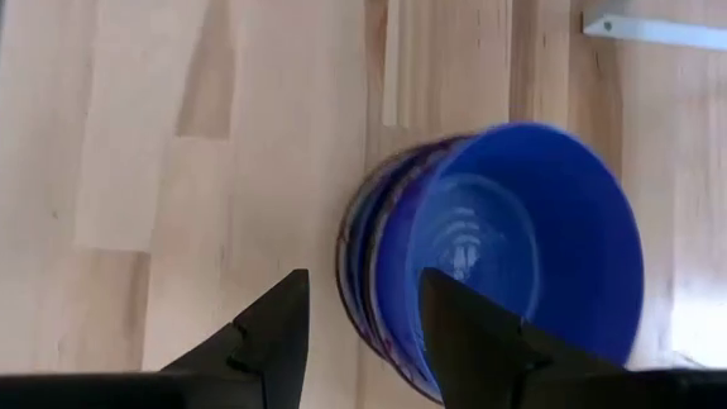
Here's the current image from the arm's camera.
Question: Relative to my gripper, is the solid blue mini bowl at (x=512, y=215) on the left or the right?
Answer: right

Question: I need the approach-axis distance from the fingertips to the solid blue mini bowl at (x=512, y=215). (Unit: mm)
Answer: 99

